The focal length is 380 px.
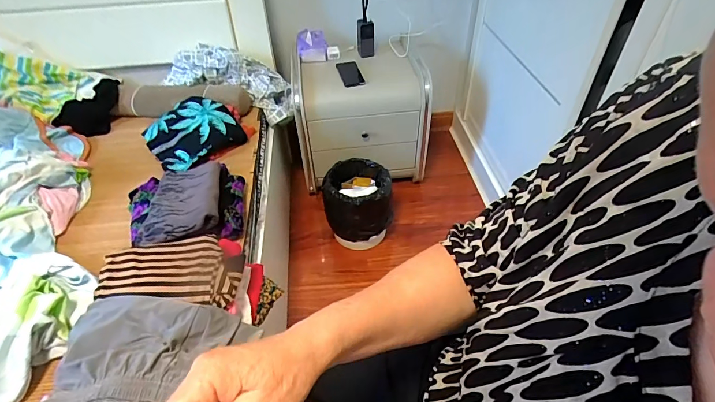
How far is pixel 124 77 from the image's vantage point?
1.503m

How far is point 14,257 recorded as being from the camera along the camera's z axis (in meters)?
0.826

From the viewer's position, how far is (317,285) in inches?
50.94

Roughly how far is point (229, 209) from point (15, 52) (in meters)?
1.136

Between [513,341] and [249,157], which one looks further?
[249,157]

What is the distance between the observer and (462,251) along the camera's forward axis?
0.383 metres

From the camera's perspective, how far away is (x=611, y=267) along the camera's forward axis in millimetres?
230

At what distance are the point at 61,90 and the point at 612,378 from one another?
1721 millimetres

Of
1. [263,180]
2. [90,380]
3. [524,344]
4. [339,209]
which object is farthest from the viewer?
[339,209]

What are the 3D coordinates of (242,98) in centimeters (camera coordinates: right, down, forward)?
(-41.6, -37.0, 137.8)

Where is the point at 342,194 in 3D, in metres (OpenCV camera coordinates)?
(-0.049, -0.019, 1.216)

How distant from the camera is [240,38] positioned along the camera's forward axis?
1.509m

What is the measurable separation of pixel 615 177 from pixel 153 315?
65.2cm

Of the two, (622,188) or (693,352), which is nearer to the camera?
(693,352)

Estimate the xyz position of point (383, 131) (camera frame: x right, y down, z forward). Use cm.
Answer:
(9.6, -25.9, 142.1)

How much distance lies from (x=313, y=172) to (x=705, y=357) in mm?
1379

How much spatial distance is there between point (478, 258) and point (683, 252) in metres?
0.170

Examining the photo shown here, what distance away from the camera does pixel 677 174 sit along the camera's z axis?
0.688ft

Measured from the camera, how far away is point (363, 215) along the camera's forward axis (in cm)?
126.1

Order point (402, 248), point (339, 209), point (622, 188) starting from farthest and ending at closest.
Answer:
1. point (402, 248)
2. point (339, 209)
3. point (622, 188)

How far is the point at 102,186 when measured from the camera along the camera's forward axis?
1119 mm

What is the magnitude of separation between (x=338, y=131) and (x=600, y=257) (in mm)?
1220

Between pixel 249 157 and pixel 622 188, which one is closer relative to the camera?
pixel 622 188
